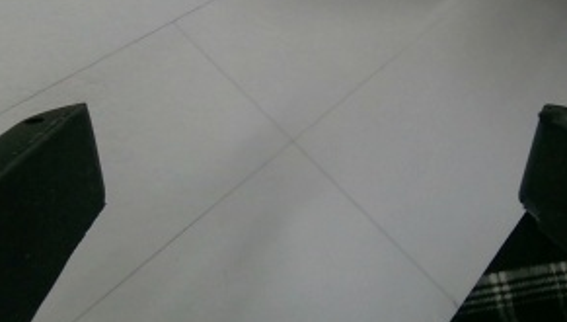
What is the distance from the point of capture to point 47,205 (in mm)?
71

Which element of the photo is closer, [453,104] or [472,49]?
[453,104]

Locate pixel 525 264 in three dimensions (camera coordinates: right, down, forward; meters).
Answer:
(0.140, 0.060, 0.243)

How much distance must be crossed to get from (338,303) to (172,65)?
0.139 m

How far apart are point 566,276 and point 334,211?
14.2 cm

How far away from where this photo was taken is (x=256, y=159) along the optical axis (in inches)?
7.92

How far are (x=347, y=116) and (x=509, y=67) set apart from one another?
0.400 feet

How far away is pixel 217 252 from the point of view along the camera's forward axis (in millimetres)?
178

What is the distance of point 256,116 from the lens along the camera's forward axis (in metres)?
0.211

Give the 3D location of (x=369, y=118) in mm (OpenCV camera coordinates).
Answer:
(46, -23, 225)

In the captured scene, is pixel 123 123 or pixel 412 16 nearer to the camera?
pixel 123 123

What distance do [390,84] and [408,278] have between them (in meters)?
0.107

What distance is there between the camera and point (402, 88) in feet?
0.783

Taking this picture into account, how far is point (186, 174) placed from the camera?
0.191 m

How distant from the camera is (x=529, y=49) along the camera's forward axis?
0.905ft

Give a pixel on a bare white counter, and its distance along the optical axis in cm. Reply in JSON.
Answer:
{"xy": [262, 71], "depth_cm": 22.4}

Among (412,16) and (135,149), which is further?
(412,16)

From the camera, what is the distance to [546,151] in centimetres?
8.0
